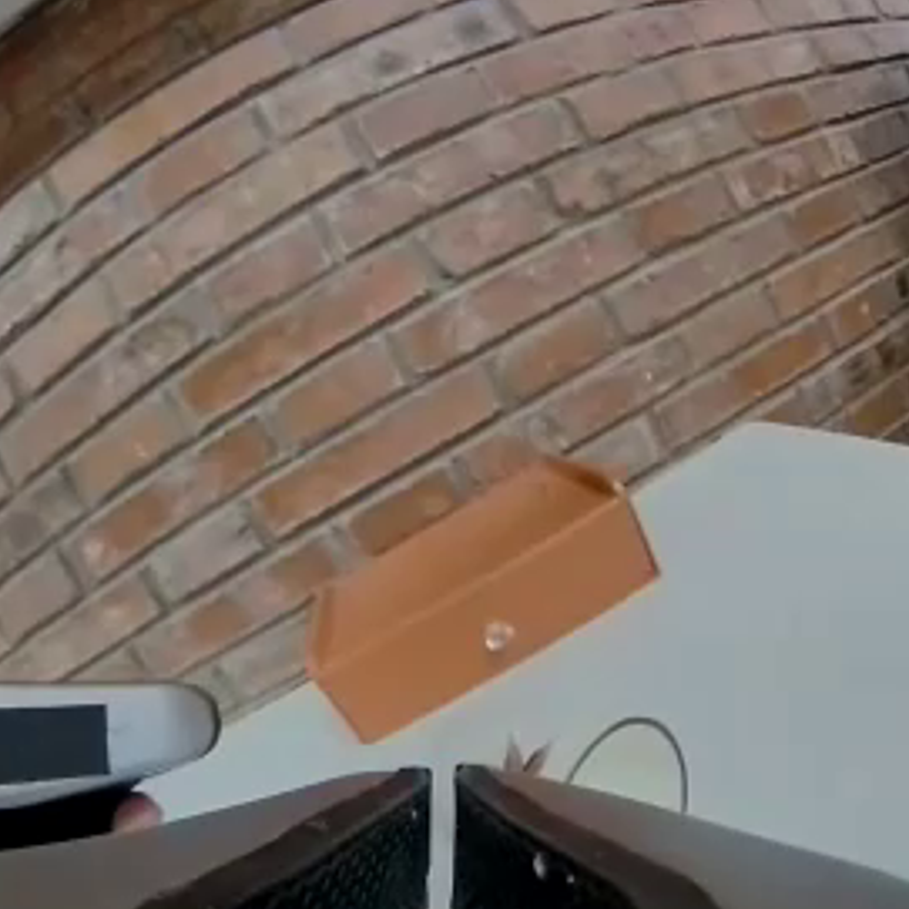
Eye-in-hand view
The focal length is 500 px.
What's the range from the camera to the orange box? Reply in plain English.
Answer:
That's 32.4 cm.
